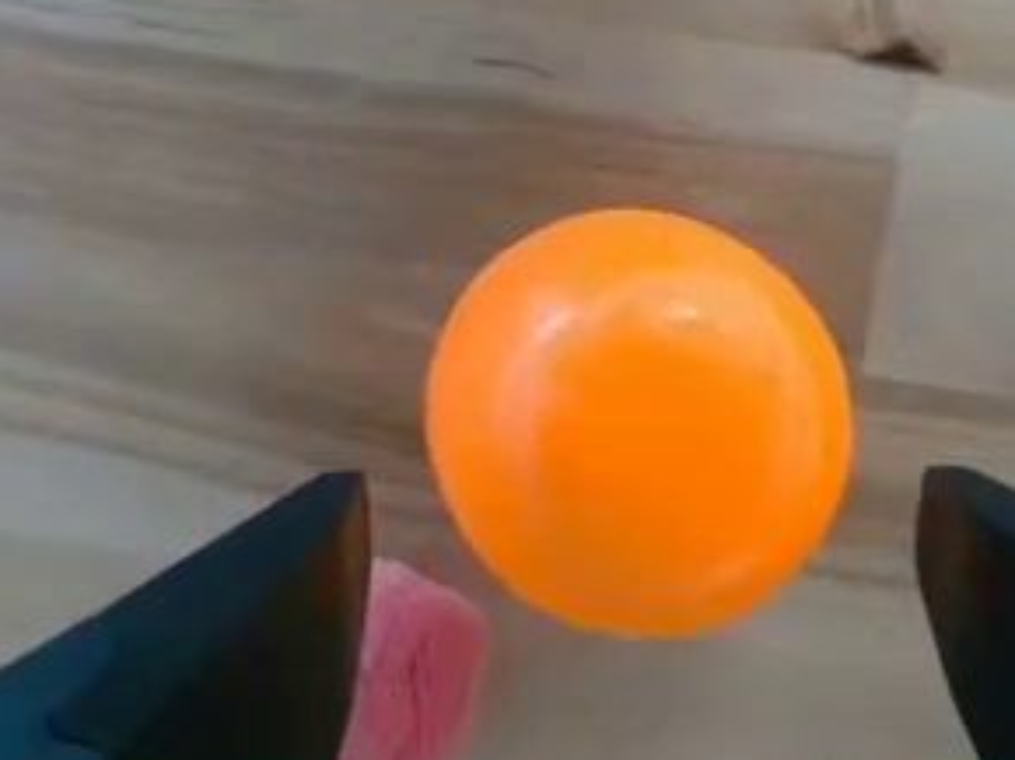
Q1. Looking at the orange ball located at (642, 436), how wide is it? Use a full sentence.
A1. The real-world width of the orange ball located at (642, 436) is close to 5.1 cm.

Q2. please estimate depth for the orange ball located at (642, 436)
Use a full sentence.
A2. Relative to the camera, the orange ball located at (642, 436) sits at a depth of 12.6 cm.

